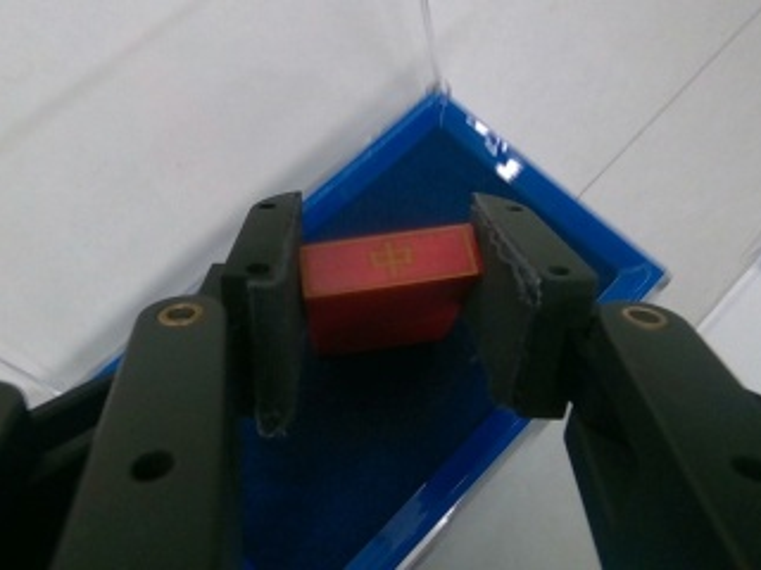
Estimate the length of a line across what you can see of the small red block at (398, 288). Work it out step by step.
True span: about 3.4 cm
Edge pixels: (306, 301), (476, 278)
Apparent span = sqrt((476 - 306)^2 + (301 - 278)^2) = 172 px
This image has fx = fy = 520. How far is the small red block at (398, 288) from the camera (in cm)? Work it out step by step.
Depth = focal length * true span / apparent span = 520 * 3.4 / 172 = 10.3 cm
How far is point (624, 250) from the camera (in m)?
0.136
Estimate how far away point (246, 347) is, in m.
0.083
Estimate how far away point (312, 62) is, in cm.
18.1
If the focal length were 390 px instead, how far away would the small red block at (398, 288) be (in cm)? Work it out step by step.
Depth = focal length * true span / apparent span = 390 * 3.4 / 172 = 7.7 cm
